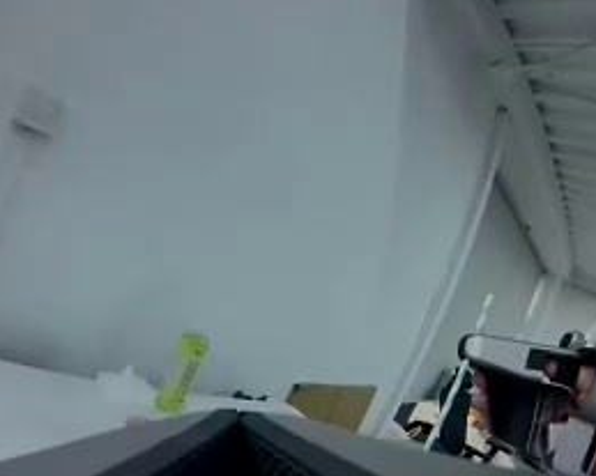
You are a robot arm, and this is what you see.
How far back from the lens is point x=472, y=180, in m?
I'd say 1.83 m.
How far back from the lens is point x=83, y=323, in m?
I'd say 0.70 m.
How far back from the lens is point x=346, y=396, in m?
I'd say 1.46 m.
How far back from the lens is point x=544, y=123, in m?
I'd say 2.19 m.
